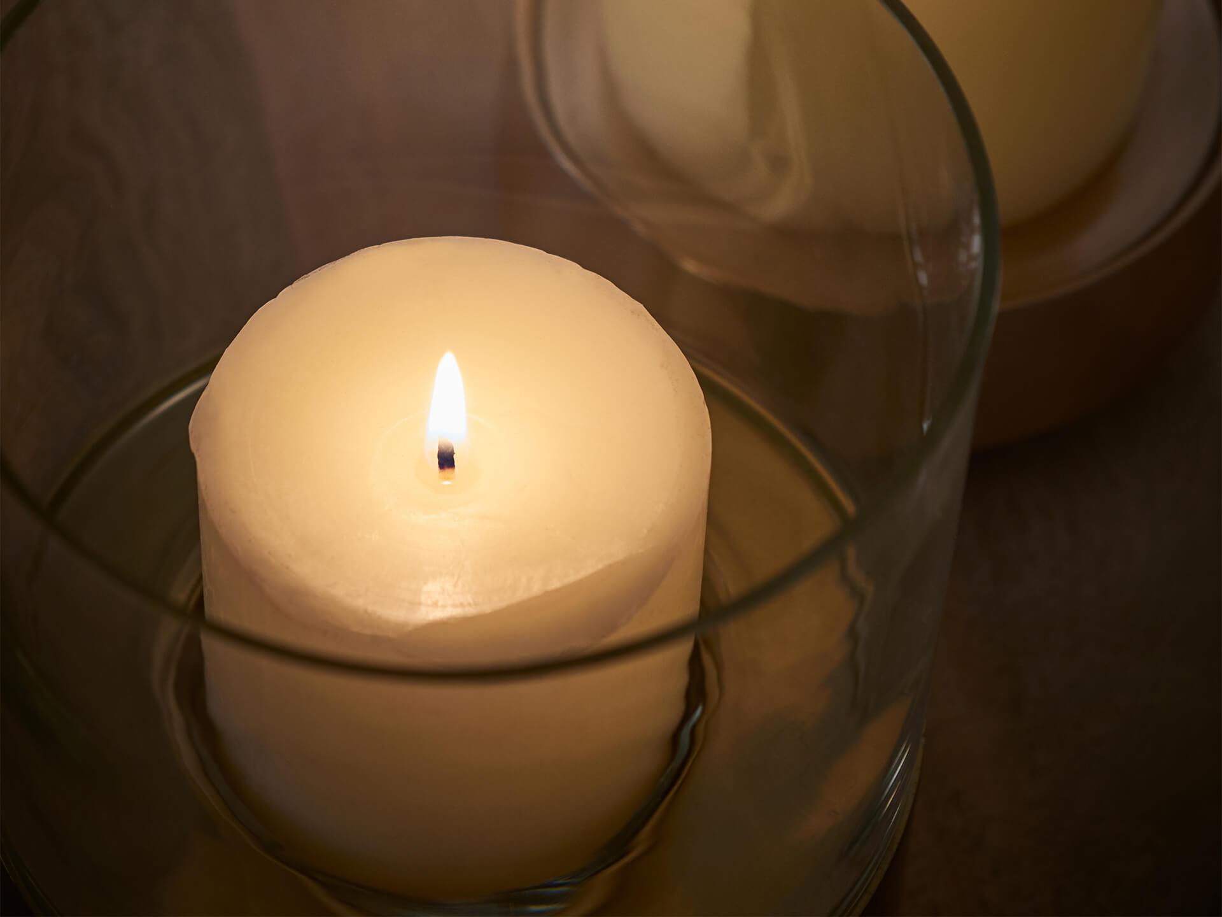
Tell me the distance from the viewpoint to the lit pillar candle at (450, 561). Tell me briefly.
It's 0.324 metres away.

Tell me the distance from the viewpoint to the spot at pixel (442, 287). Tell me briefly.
It's 0.360 metres away.

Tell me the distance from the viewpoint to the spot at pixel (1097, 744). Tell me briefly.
It's 0.380 metres away.

